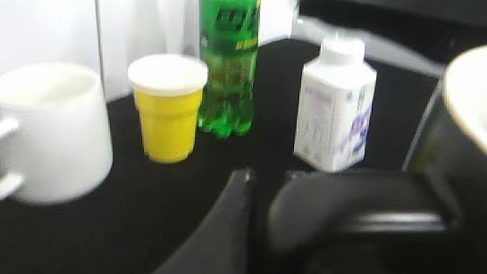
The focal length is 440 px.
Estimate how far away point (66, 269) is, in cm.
29.7
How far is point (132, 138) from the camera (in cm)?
44.8
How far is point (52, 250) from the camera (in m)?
0.31
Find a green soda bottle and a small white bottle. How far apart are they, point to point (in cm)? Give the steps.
Green soda bottle: at (230, 19), depth: about 40.6 cm
Small white bottle: at (335, 109), depth: about 38.8 cm
Difference in the image plane: about 12.5 cm
Depth difference = 40.6 - 38.8 = 1.8 cm
Distance = sqrt(difference in the image plane^2 + depth difference^2) = sqrt(12.5^2 + 1.8^2) = 12.6 cm
